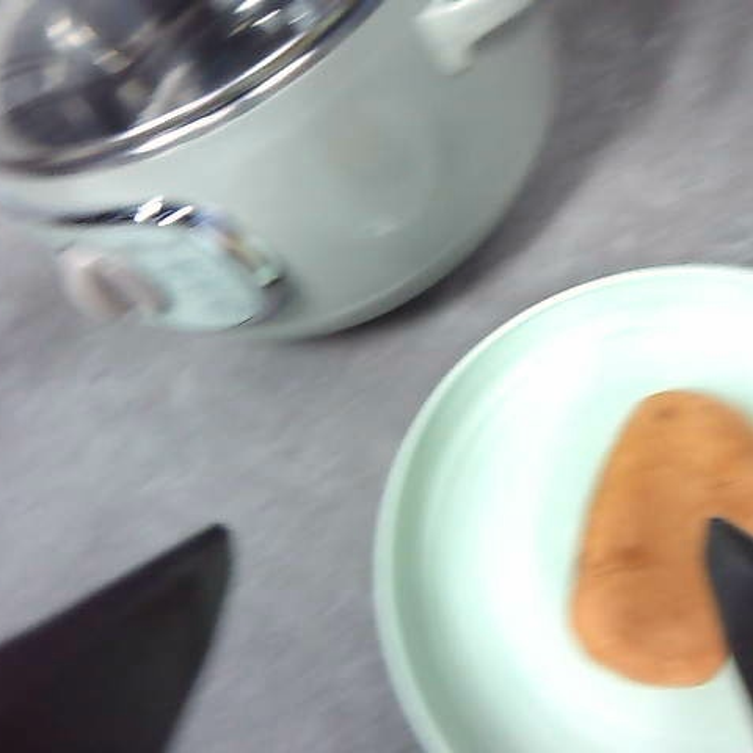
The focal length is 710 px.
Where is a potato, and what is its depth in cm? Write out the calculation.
Pixel: (689, 461)
Endpoints: (626, 675), (718, 401)
Span in pixels = √((718 − 626)² + (675 − 401)²) = 289 px
Actual span ≈ 8.5 cm
Depth = focal length × actual span / span in pixels = 710 × 8.5 / 289 = 20.9 cm
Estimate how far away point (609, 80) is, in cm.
35.0
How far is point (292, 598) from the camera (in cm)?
28.8
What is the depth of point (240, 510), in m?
0.314
